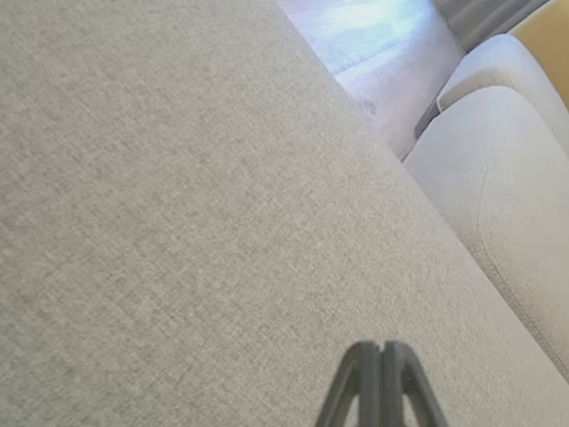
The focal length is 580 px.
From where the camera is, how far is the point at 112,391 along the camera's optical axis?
0.507ft

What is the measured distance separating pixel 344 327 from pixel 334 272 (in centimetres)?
2.8

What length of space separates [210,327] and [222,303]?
0.48 inches

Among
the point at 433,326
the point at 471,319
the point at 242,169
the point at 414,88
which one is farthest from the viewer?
the point at 414,88

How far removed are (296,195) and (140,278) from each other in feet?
0.339

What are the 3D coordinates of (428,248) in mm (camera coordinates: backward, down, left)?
(-354, 21, -91)

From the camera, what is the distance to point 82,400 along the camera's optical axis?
0.487 ft

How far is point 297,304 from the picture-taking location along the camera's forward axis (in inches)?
8.79

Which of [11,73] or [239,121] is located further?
[239,121]

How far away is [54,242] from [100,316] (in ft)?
0.079

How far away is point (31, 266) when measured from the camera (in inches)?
6.36

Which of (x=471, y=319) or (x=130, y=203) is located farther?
(x=471, y=319)

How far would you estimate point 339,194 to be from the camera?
30.1 centimetres

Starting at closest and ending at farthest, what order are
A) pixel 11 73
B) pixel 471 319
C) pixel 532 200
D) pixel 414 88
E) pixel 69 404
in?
pixel 69 404 < pixel 11 73 < pixel 471 319 < pixel 532 200 < pixel 414 88

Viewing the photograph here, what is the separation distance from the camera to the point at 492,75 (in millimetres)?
1744

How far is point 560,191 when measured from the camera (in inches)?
40.09

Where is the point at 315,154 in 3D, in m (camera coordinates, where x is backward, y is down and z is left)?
(-0.309, -0.030, -0.017)

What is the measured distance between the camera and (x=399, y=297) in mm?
282

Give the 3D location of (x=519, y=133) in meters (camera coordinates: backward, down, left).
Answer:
(-1.109, -0.162, -0.460)

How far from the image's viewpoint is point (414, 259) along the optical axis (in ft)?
1.059

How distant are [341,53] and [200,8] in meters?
1.474

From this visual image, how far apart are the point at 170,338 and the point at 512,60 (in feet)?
6.445

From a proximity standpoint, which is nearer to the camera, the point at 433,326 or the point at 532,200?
the point at 433,326
